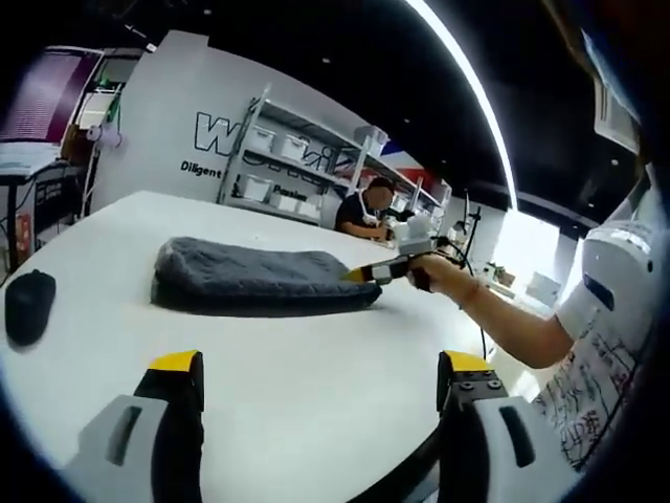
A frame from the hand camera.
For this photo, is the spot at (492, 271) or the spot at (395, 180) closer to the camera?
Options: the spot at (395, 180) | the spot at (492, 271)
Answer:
the spot at (492, 271)
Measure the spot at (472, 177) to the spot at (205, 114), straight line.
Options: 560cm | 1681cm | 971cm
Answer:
560cm
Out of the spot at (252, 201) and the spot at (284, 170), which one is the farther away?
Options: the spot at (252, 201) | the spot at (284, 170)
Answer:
the spot at (284, 170)
